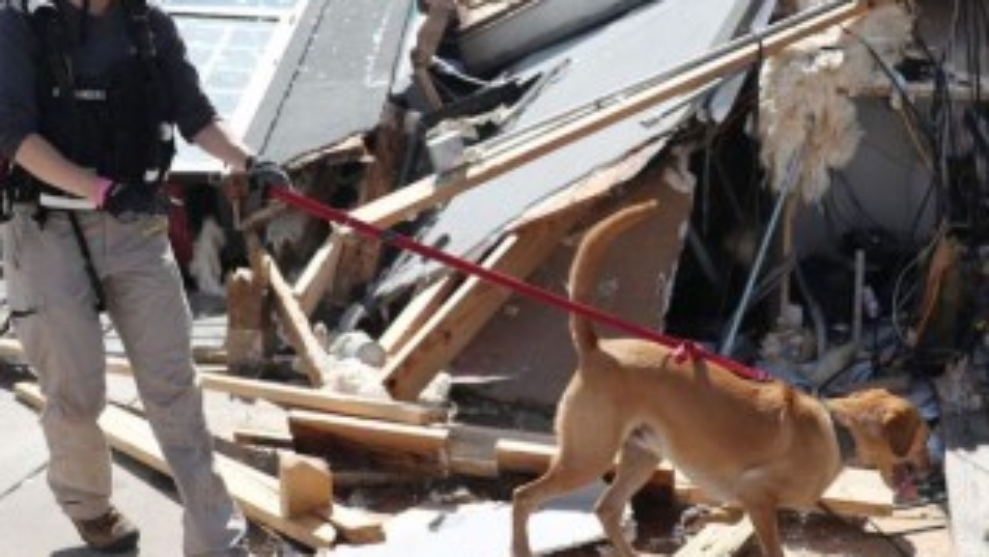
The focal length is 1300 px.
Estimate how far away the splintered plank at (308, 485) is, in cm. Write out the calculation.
Opposite edges: (292, 452), (292, 519)
Actual size ≈ 22.1 cm
Size in the image = 519 − 452 = 67 px
Depth = focal length × actual size ÷ size in the image = 1300 × 22.1 ÷ 67 = 428.8 cm
